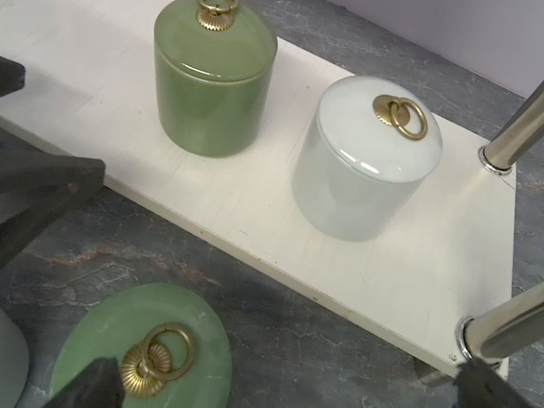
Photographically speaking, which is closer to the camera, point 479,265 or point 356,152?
point 356,152

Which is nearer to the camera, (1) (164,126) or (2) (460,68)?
(1) (164,126)

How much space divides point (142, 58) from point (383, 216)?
22.6cm

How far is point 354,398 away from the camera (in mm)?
287

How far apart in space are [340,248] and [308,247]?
0.89 inches

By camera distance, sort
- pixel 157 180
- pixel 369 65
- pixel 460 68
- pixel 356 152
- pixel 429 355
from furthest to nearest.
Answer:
pixel 460 68, pixel 369 65, pixel 157 180, pixel 429 355, pixel 356 152

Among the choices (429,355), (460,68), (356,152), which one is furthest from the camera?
(460,68)

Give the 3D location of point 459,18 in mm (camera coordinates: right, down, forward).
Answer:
(240, -221, 471)

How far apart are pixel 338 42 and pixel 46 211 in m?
0.415

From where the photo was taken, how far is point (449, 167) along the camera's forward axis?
12.68 inches

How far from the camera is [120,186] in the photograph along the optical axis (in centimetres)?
26.3

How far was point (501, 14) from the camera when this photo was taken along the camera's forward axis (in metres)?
0.447

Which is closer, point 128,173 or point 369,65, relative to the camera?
point 128,173

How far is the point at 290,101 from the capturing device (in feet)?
1.067

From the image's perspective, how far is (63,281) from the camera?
0.287 metres

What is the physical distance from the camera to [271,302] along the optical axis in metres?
0.308

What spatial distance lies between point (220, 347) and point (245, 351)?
93 millimetres

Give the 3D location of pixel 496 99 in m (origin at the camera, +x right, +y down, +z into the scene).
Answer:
(0.294, -0.129, 0.493)

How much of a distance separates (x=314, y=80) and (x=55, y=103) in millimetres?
208

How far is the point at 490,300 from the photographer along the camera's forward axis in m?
0.269

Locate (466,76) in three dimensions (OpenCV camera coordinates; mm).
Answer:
(263, -161, 506)

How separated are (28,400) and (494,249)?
32.3 cm

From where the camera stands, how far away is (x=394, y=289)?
10.22 inches
